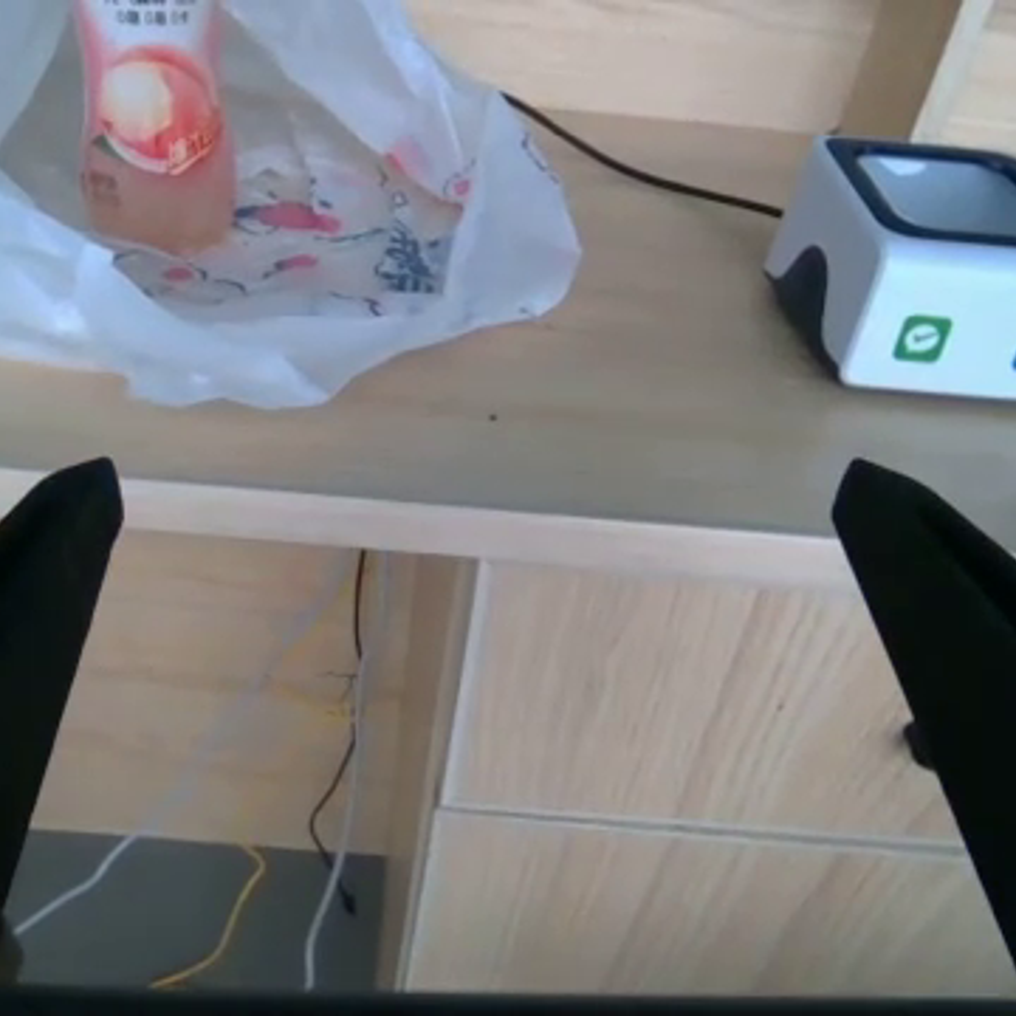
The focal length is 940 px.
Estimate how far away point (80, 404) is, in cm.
31.6
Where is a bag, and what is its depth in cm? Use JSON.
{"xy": [402, 244], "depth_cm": 43.7}
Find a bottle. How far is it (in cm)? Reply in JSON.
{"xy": [156, 165], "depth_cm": 39.3}
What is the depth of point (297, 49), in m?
0.481
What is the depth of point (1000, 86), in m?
0.671
